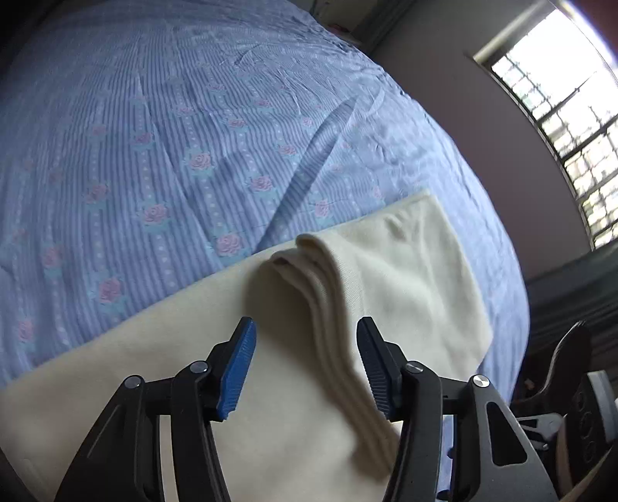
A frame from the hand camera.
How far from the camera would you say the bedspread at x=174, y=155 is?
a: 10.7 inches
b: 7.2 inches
b
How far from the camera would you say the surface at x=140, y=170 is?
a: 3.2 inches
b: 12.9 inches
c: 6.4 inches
c
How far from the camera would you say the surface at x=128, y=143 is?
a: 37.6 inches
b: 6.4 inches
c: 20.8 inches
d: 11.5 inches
b
